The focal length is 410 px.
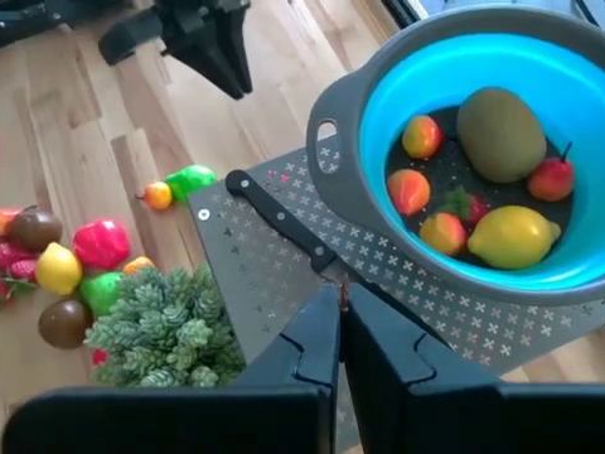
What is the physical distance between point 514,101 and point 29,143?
550 mm

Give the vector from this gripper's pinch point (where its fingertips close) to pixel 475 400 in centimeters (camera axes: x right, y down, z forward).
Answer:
(0.6, -0.1, -6.9)

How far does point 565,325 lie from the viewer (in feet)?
0.90

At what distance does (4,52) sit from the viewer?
572 mm

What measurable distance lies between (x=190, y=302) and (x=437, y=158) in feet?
0.73

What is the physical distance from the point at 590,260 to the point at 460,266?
0.250 feet

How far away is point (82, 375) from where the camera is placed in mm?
416

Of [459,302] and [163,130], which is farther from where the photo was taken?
[163,130]

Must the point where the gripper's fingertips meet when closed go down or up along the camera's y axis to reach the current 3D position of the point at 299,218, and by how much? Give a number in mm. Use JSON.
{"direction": "up", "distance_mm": 25}

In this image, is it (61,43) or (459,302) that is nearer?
(459,302)

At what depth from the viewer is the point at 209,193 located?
1.072ft

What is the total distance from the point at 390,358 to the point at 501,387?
1.18 inches

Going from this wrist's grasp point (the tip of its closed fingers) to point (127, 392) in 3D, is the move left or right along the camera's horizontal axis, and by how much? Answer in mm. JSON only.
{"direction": "left", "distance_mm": 26}

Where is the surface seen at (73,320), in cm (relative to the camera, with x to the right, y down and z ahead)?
(-23.3, 9.6, 41.4)

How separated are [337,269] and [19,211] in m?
0.40

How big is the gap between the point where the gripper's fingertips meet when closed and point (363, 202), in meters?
0.13

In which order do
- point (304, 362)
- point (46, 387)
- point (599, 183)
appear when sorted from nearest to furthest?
point (304, 362) → point (599, 183) → point (46, 387)

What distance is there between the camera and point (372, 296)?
0.311 ft

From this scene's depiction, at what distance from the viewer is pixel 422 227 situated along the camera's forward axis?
283 mm

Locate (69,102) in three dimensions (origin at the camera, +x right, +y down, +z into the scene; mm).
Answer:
(-307, -164, 535)

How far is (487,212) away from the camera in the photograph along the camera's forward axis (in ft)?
0.94

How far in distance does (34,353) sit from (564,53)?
1.792 feet

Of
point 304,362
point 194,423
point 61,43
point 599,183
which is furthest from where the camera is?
point 61,43

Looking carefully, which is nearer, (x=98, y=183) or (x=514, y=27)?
(x=514, y=27)

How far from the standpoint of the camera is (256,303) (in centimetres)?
29.4

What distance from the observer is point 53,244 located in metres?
0.44

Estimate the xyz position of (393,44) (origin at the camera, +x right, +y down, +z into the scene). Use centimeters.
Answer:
(5.9, -11.9, 26.4)
